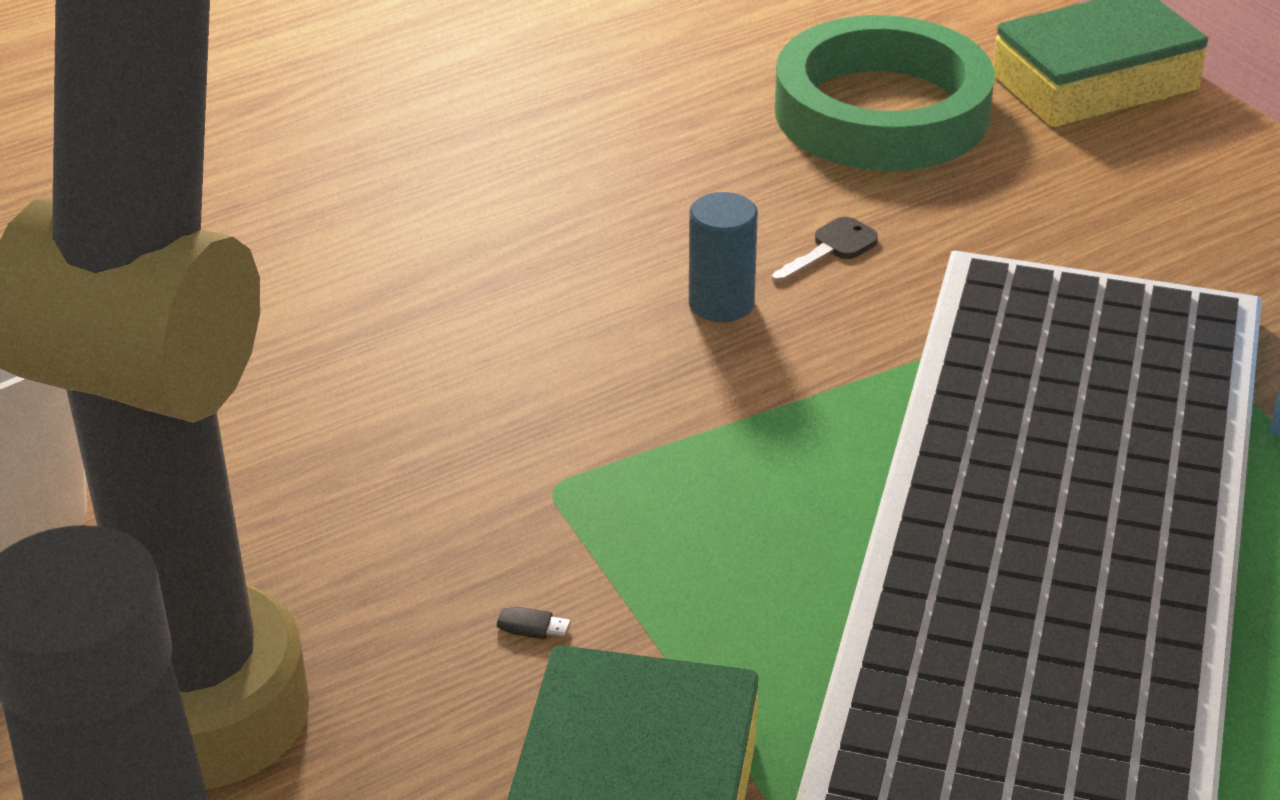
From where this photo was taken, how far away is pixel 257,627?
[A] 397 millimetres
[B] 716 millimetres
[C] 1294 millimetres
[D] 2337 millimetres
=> [B]
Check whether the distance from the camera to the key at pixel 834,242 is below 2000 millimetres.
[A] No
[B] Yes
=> [B]
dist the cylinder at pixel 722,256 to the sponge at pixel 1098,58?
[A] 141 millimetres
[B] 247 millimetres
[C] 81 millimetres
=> [B]
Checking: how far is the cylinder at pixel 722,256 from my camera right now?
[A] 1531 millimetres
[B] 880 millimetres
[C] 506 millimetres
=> [B]
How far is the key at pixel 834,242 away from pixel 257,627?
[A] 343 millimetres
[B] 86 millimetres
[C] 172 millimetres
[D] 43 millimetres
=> [A]
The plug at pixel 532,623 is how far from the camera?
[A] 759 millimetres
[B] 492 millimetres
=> [A]
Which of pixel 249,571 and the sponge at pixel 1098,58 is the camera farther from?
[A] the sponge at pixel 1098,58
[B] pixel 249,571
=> [A]
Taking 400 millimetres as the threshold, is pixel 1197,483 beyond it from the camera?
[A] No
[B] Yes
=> [B]
